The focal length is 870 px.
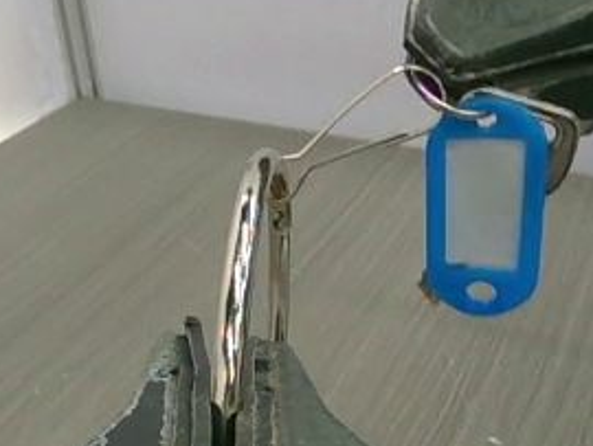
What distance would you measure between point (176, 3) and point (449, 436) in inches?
23.95

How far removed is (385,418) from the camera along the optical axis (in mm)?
520

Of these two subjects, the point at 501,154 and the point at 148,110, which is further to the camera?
the point at 148,110

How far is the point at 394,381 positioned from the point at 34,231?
366 mm

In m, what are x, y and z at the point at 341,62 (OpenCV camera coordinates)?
(0.044, -0.160, 0.877)

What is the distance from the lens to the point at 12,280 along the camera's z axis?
68.0 cm

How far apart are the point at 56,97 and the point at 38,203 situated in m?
0.265

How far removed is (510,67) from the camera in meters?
0.164

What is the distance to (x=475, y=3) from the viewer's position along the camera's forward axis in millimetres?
166

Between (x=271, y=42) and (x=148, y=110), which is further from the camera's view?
(x=148, y=110)

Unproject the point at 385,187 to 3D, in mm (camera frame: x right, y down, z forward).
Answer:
(79, -31, 781)

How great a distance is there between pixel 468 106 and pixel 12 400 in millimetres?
470

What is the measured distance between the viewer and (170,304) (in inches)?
25.09

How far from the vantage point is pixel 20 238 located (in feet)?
2.420

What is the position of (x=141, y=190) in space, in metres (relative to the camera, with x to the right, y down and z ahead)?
(-0.146, -0.030, 0.805)

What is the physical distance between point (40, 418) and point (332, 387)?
18.6cm

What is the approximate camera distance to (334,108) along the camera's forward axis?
905 millimetres

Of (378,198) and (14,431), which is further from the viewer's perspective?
(378,198)

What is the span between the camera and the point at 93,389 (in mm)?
557

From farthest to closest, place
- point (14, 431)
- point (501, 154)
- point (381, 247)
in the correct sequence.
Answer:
point (381, 247)
point (14, 431)
point (501, 154)

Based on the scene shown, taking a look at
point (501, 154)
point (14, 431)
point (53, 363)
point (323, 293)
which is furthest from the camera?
point (323, 293)

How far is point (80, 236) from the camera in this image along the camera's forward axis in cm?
73.5

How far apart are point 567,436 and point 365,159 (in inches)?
15.38
